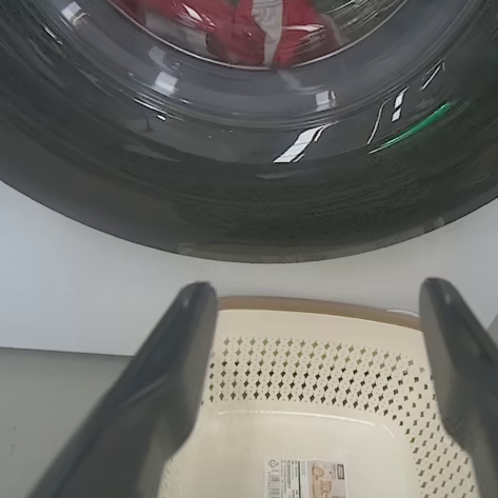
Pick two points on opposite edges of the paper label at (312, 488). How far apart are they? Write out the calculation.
True size ~ 8.2 cm
Opposite edges: (266, 488), (346, 488)
Apparent size = 346 - 266 = 80 px
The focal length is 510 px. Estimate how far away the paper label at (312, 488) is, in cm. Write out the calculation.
Distance = focal length * true size / apparent size = 510 * 8.2 / 80 = 52.3 cm
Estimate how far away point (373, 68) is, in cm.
37.5
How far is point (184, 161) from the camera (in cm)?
35.5
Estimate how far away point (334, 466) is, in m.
0.543
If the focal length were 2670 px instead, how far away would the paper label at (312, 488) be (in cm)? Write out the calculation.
Distance = focal length * true size / apparent size = 2670 * 8.2 / 80 = 273.7 cm
